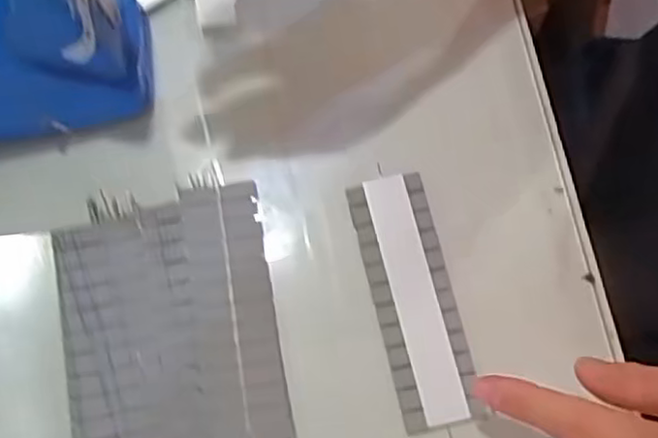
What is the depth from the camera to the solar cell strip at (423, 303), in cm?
33.6
